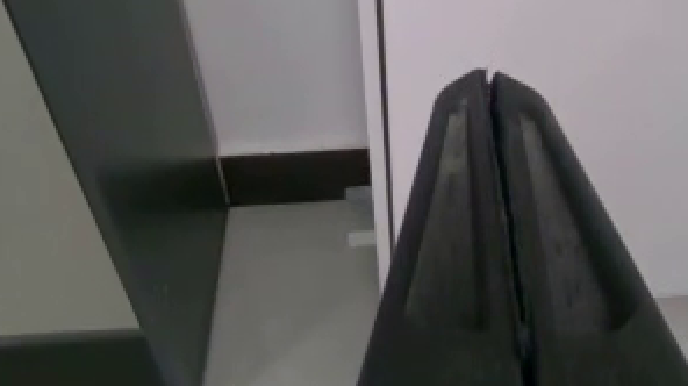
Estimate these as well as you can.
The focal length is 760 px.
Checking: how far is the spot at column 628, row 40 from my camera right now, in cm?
41.0 cm
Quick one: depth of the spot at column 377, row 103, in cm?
44.0 cm
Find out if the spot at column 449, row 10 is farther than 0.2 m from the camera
yep
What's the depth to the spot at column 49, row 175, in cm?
48.4 cm
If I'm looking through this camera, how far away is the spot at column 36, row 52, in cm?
41.9 cm
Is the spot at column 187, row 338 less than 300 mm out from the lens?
nope
